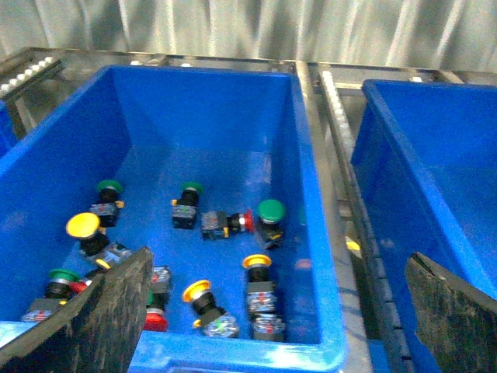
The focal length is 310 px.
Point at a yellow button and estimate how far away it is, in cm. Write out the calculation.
Position in the image: (83, 224)
Edge pixels: (66, 225), (99, 225)
Apparent span = 99 - 66 = 33 px
Real span ~ 4.2 cm
Distance from the camera = focal length * real span / apparent span = 310 * 4.2 / 33 = 39.5 cm
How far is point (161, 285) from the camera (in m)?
0.379
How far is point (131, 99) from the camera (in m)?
0.610
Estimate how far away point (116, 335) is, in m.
0.078
